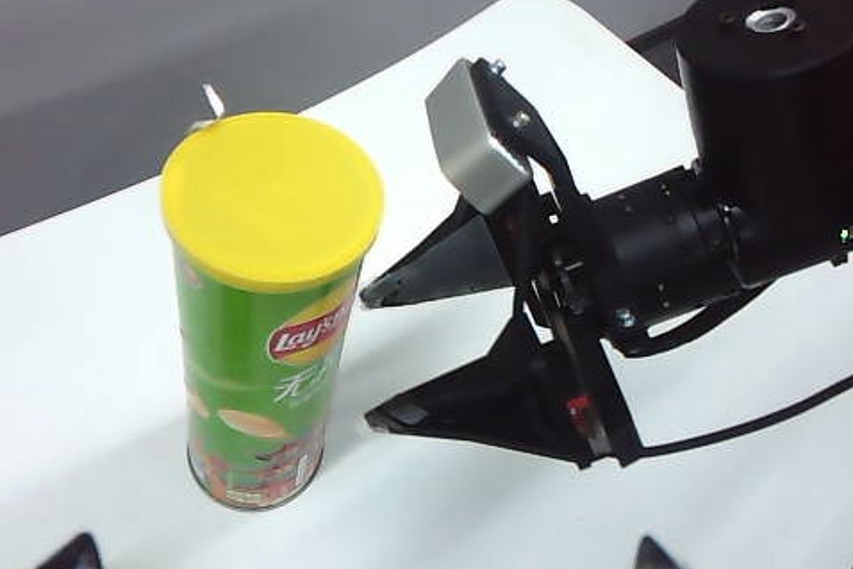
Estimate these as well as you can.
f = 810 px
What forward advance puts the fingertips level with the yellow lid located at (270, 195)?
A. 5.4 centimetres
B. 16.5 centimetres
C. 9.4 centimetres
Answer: B
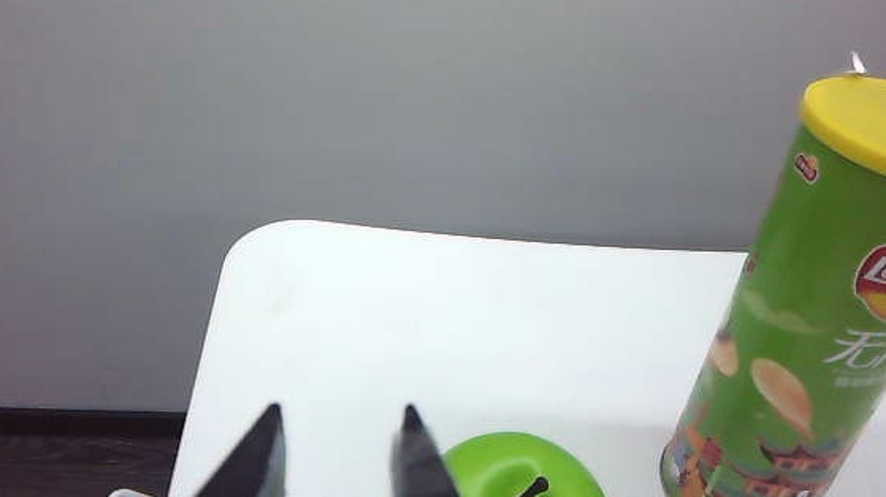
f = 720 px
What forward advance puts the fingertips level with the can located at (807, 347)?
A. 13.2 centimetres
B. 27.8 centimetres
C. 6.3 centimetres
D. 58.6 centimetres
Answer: A
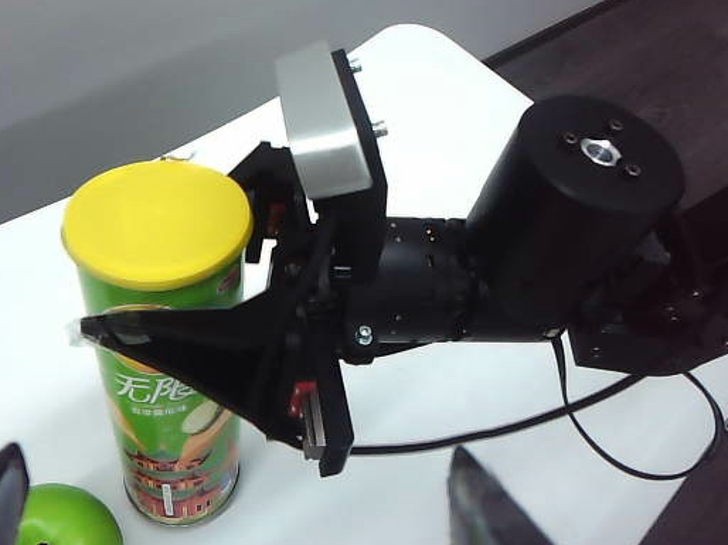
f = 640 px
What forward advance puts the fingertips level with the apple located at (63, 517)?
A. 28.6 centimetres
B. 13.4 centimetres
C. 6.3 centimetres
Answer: B
